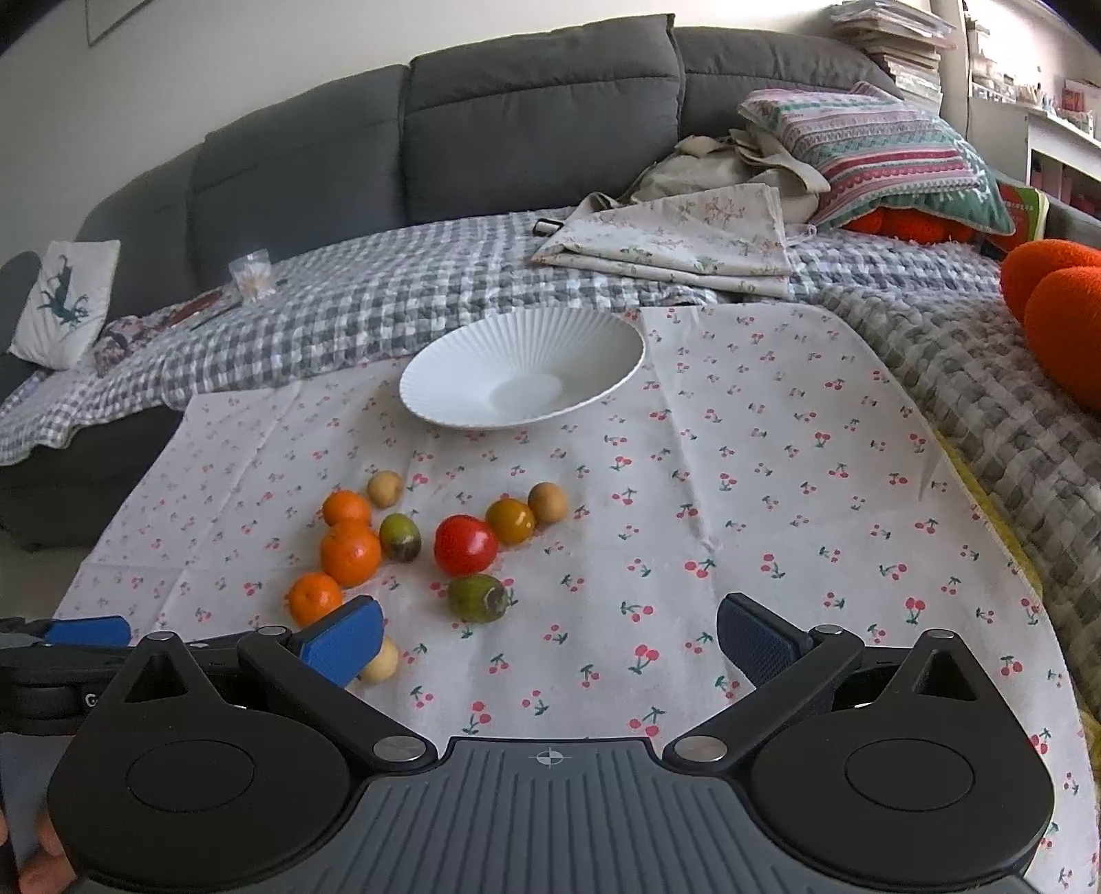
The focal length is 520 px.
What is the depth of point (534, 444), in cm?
41.0
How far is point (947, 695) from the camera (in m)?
0.062
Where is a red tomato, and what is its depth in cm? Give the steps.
Position in the image: (464, 547)
Endpoints: (434, 550), (496, 538)
Span in the image = √((496 − 434)² + (550 − 538)²) = 63 px
Physical span ≈ 3.9 cm
Distance = focal length × physical span ÷ span in the image = 520 × 3.9 ÷ 63 = 32.2 cm
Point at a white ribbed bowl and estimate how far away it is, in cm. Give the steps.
Position in the image: (521, 367)
Endpoints: (400, 395), (642, 340)
Span in the image = √((642 − 400)² + (395 − 340)²) = 248 px
Physical span ≈ 21.5 cm
Distance = focal length × physical span ÷ span in the image = 520 × 21.5 ÷ 248 = 45.1 cm
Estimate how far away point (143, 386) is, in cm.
60.2
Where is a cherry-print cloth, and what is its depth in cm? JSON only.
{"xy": [762, 461], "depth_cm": 35.0}
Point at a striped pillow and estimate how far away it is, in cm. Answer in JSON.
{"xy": [877, 147], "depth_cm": 50.9}
